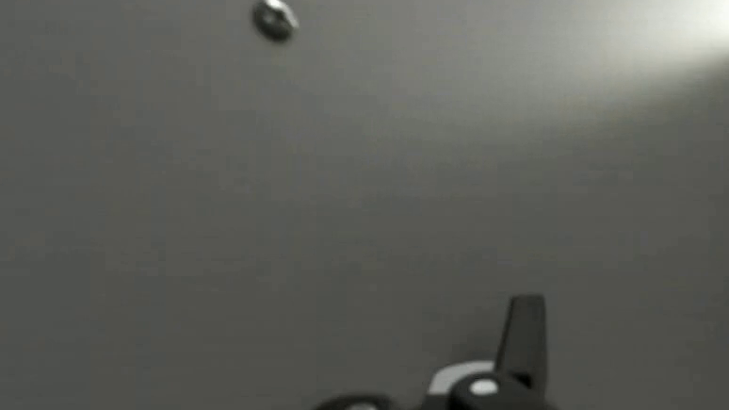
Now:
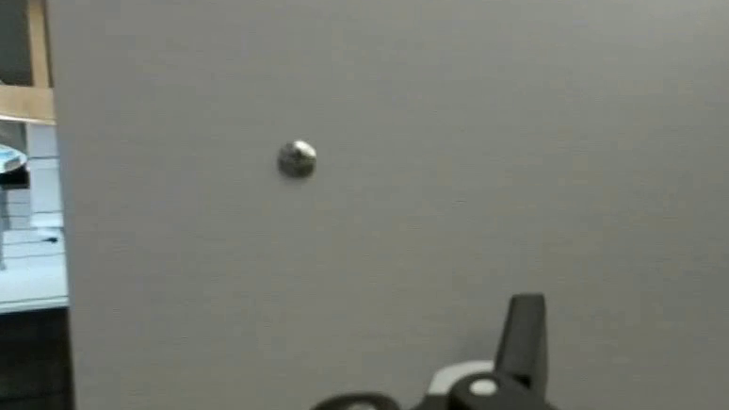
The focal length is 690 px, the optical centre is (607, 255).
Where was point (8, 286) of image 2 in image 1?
out of view
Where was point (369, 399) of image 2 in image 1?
on the gripper
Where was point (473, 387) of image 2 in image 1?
on the gripper
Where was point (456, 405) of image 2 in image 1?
on the gripper
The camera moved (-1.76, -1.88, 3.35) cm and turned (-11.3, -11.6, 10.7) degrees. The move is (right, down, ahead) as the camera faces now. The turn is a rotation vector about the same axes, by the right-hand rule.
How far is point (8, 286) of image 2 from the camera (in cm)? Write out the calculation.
Same point in image 1: out of view, so can't triangulate
Estimated depth ≈ 354.8 cm
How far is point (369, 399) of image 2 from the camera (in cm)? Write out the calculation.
Same point in image 1: it moves with the camera, so can't triangulate
Estimated depth ≈ 11.0 cm
